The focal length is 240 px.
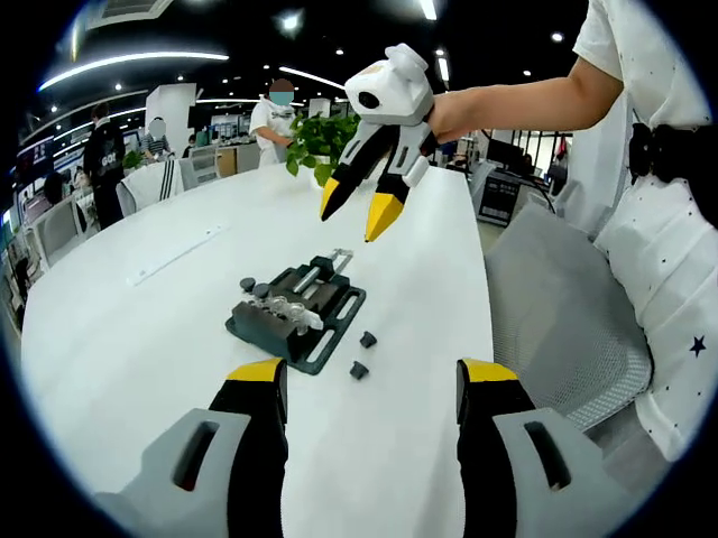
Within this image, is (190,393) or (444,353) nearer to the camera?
(190,393)

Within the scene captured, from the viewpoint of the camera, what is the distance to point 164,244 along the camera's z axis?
1.362 ft

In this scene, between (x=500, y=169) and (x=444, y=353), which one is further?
(x=500, y=169)

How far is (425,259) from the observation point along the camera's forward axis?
1.459 feet

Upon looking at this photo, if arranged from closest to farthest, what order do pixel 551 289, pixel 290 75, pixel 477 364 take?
1. pixel 477 364
2. pixel 551 289
3. pixel 290 75

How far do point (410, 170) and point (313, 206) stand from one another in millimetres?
501

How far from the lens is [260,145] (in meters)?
1.410

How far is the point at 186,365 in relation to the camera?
19.2 cm

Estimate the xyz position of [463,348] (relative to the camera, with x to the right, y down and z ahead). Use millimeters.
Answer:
(117, 105, 259)

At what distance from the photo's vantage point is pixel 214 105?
13.146 ft

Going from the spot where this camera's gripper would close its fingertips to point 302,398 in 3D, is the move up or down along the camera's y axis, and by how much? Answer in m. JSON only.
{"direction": "down", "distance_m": 0.072}

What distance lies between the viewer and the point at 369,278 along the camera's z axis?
377 mm

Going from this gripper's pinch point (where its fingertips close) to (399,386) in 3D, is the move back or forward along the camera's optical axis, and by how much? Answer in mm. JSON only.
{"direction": "forward", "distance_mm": 98}

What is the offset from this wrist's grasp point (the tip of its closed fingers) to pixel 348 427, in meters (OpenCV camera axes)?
(-0.020, 0.088, 0.056)

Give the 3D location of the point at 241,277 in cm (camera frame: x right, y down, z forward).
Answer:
(-20.5, 2.6, 34.8)

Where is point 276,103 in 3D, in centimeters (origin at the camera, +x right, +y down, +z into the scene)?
(-63.2, -109.8, 129.6)

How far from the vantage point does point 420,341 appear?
0.880 ft

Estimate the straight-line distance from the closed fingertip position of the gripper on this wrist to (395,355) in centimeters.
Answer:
14.3

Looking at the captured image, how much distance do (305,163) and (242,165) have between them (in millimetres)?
4343

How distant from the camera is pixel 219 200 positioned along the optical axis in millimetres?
706

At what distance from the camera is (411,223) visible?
0.602 m

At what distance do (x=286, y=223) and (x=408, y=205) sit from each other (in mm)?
388

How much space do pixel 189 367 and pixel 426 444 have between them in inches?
10.18

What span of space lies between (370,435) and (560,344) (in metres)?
0.216

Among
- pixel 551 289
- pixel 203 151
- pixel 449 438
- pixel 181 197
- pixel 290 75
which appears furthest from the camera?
pixel 290 75

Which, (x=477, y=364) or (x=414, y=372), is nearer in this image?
(x=477, y=364)

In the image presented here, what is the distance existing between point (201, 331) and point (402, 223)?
503 millimetres
